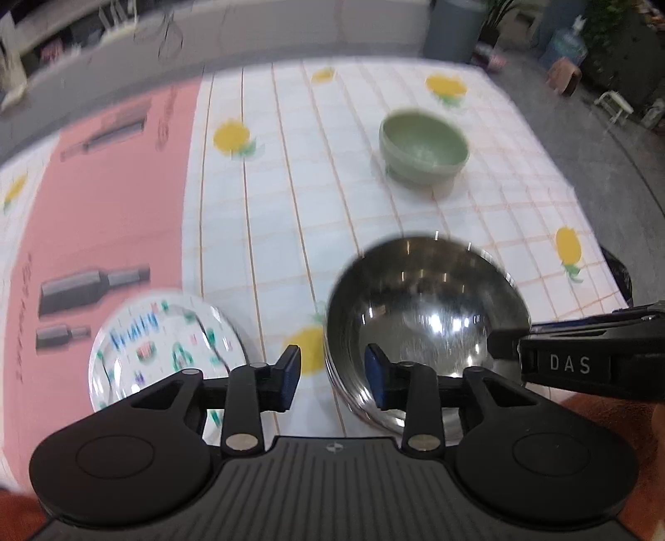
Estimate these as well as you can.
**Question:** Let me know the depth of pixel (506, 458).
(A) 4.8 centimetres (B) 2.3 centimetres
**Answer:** A

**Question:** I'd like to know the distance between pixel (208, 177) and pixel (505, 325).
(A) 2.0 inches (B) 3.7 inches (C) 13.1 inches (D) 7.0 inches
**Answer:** C

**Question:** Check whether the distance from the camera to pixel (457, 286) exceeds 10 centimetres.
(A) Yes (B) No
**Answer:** A

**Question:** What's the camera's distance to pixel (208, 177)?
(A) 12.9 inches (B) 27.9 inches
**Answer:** A

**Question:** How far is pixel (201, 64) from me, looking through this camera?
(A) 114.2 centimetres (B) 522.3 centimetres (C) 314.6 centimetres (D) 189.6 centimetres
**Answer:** A

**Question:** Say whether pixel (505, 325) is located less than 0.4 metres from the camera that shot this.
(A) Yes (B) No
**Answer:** A

